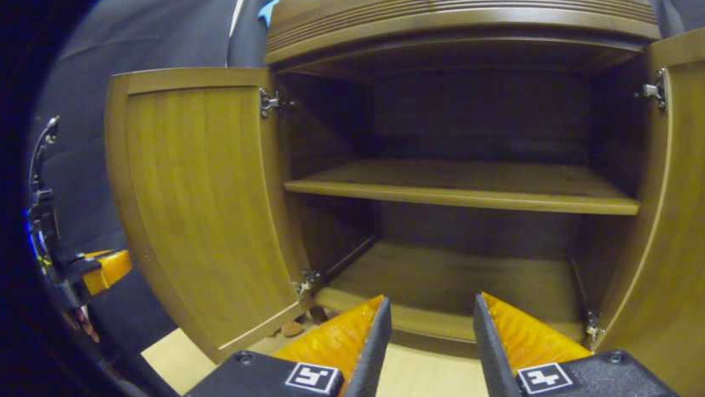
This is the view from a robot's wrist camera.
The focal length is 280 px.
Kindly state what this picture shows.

The picture shows a gripper with orange and black fingers positioned in front of an open, empty wooden cabinet.

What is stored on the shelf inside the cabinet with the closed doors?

The cabinet doors are in fact open, and the shelf inside is empty.

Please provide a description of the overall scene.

A brown wooden cabinet stands with both doors open, revealing an empty interior divided by a horizontal shelf. The two orange and black fingers of a gripper extend into view from the bottom, each bearing a black-and-white marker at its base. Dark fabric is visible behind the cabinet, and another device with an orange part appears at the left edge.

how far the bare shelf at (463, 186) from the brown wooden shoe cabinet at (463, 15)
Give it in inches. No need to be exact.

Straight line: 10 in.

What's the straight distance from the point at (346, 267) over to the point at (235, 127)? Give it in inches. No need to be exact.

Best guess: 18 in.

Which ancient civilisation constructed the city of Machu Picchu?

The Inca civilisation

